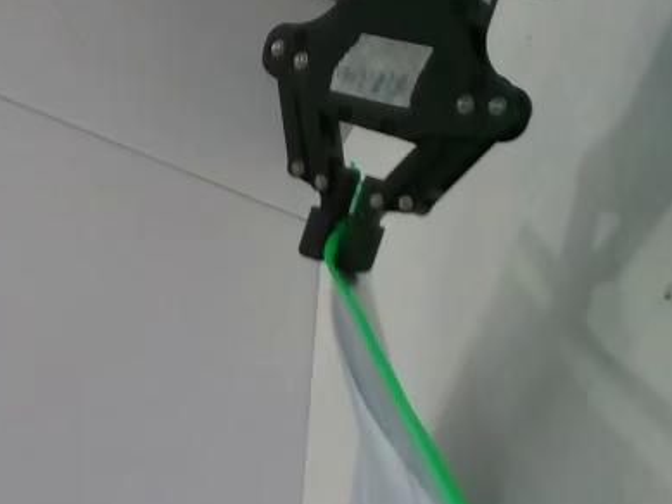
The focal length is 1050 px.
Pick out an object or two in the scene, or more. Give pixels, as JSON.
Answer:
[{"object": "zipper", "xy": [444, 492]}]

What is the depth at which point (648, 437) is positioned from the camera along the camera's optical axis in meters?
0.324

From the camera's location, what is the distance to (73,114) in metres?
0.744

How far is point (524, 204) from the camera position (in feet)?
1.552

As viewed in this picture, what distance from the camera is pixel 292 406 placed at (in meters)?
0.675

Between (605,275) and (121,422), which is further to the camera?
(121,422)

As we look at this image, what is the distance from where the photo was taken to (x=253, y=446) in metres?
0.638

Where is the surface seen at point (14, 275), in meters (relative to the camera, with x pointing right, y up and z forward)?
(-0.196, -0.014, 0.630)

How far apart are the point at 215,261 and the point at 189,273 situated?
0.086 ft

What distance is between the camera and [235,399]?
0.654m

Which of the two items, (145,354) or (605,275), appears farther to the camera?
(145,354)

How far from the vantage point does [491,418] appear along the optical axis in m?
0.426

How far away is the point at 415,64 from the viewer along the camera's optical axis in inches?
12.40

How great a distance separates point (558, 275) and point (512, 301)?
3.5 centimetres

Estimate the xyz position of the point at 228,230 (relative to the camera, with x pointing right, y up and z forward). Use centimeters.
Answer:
(-7.7, 1.6, 75.1)

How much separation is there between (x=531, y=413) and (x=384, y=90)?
145 mm

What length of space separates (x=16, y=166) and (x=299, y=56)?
0.411m

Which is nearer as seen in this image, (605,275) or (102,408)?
(605,275)
